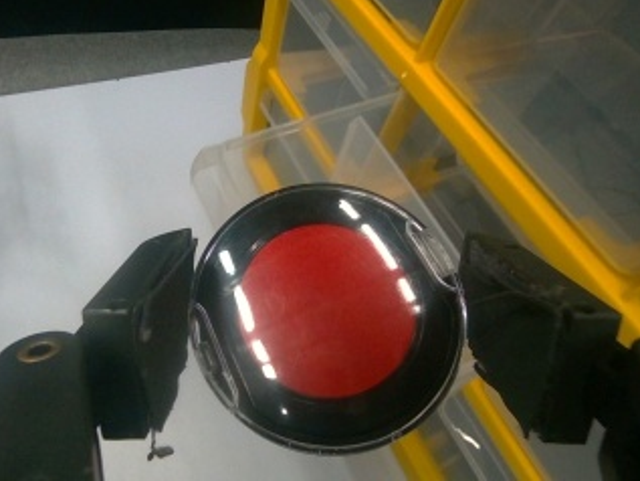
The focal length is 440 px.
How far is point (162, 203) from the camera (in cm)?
38.8
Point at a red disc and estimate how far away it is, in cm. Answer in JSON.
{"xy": [326, 302], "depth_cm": 8.3}
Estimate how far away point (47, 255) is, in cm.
34.6
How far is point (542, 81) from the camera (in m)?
0.153
